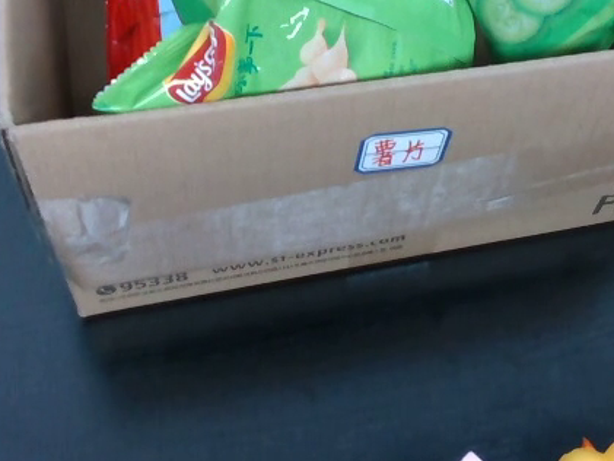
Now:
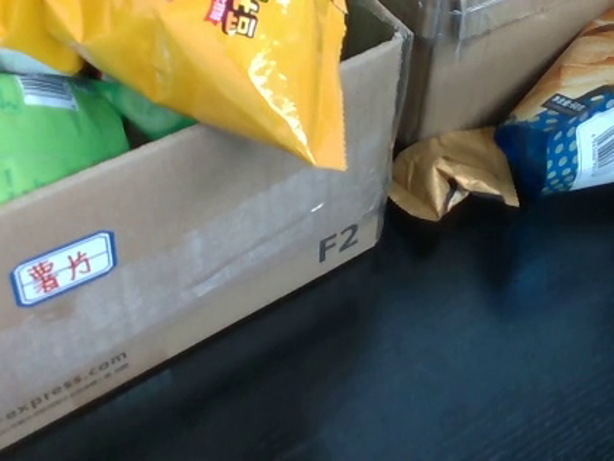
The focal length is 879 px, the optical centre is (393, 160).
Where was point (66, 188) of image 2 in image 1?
[437, 83]
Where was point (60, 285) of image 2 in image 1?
[392, 163]
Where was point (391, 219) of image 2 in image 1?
out of view
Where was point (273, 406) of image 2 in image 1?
[515, 330]
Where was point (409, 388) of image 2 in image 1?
out of view
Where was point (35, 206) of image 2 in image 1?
[407, 90]
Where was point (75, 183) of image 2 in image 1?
[445, 80]
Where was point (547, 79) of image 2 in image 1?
out of view
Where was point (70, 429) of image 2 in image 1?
[337, 284]
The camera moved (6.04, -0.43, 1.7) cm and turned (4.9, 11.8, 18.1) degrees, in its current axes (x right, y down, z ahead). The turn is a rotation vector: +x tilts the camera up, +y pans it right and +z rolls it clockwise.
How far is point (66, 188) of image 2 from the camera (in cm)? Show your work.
Same point in image 1: (437, 83)
Lens distortion: small
Without the rotation = (437, 83) rotated by (-4.9, -11.8, -18.1) degrees = (243, 176)
Parallax in x = 243 - 66 = 177 px
Pixels from centre = 243 - 393 = -150 px
Depth = (focal length × move right - pixels from centre × move ahead) / parallax = (879 × 6.04 - (-150) × 1.7) / 177 = (5309.16 - (-255)) / 177 = 5564.16 / 177 = 31.4 cm
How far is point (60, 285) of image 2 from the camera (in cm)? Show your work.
Same point in image 1: (392, 163)
Lens distortion: small
Without the rotation = (392, 163) rotated by (-4.9, -11.8, -18.1) degrees = (224, 267)
Parallax in x = 224 - 60 = 164 px
Pixels from centre = 224 - 393 = -169 px
Depth = (focal length × move right - pixels from centre × move ahead) / parallax = (879 × 6.04 - (-169) × 1.7) / 164 = (5309.16 - (-287.3)) / 164 = 5596.46 / 164 = 34.1 cm
